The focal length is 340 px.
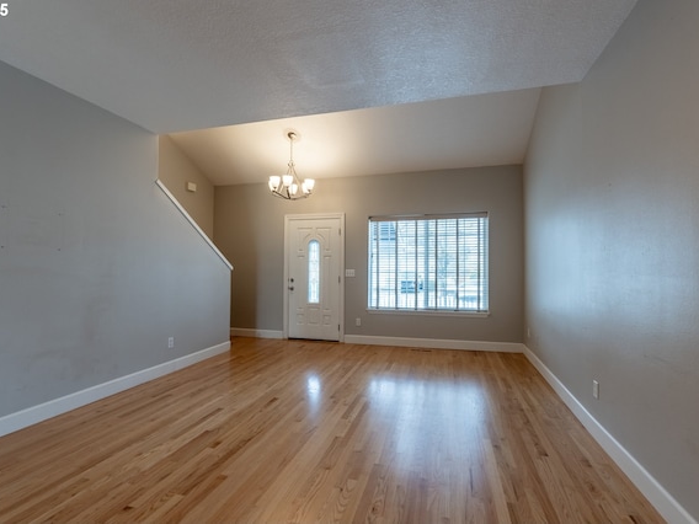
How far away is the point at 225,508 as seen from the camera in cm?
171

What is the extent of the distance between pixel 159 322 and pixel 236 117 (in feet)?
8.00

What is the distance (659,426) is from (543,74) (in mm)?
2491

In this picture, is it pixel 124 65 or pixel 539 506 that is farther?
pixel 124 65

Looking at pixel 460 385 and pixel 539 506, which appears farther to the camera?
pixel 460 385

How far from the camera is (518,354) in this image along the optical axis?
5.04 metres

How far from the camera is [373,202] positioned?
5798 mm

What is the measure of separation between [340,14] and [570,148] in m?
2.29

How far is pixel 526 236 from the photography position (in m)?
5.03

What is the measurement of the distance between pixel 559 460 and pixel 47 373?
3861 millimetres

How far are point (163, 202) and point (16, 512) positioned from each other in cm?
303

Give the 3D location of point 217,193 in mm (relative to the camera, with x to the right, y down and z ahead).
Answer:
(-2550, -1316, 6554)

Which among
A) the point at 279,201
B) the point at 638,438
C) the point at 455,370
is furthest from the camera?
the point at 279,201

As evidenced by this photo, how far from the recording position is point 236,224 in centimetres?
641

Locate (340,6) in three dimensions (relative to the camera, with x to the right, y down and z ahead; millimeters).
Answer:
(-54, -1480, 1981)

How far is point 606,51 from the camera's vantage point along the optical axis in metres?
2.33

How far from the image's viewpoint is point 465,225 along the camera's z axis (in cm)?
547

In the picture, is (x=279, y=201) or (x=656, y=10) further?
(x=279, y=201)

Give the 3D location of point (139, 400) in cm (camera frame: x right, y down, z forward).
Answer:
(-196, 129, 318)

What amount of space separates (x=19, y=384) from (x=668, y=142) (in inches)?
175

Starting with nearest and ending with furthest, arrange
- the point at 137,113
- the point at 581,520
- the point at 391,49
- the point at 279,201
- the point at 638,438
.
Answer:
the point at 581,520
the point at 638,438
the point at 391,49
the point at 137,113
the point at 279,201

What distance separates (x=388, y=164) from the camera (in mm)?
5488

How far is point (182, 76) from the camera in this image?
2.70 metres
